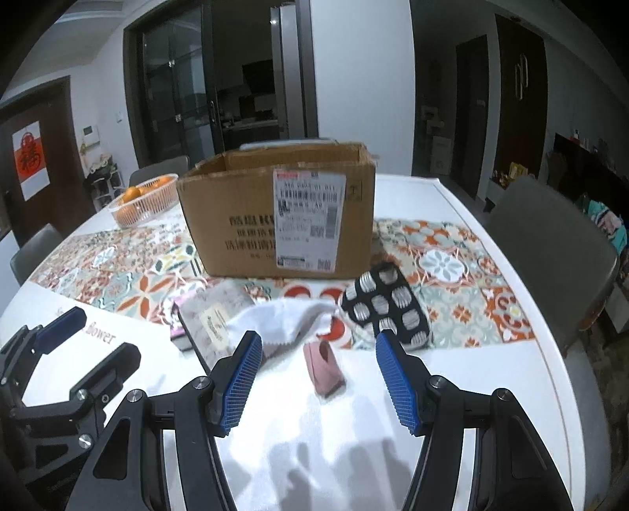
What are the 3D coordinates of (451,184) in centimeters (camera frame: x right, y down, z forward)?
(183.0, -118.5, 280.2)

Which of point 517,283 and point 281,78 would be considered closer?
point 517,283

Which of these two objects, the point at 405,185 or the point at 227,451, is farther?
the point at 405,185

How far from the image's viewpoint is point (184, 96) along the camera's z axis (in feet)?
4.10

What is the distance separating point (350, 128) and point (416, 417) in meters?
1.51

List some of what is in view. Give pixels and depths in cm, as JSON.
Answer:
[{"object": "grey floral folded cloth", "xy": [211, 313], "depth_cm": 22.3}, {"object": "open cardboard box", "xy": [274, 212], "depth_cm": 25.7}, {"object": "white wipe", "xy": [284, 319], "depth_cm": 23.0}]

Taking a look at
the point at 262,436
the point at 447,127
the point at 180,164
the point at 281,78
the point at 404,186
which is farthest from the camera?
the point at 447,127

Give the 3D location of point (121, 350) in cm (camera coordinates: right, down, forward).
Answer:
(-10.7, 4.4, 9.5)

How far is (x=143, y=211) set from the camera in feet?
1.73

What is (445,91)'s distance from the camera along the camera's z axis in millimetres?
2417

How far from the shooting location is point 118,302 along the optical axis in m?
0.30

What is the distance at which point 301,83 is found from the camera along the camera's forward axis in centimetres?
117.8

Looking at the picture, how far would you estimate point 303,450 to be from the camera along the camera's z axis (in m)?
0.16

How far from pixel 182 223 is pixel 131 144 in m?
1.81

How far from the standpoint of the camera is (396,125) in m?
1.20

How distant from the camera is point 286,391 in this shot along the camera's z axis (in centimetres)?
20.0

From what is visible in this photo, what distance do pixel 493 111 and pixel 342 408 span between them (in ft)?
9.34

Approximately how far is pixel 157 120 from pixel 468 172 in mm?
3422
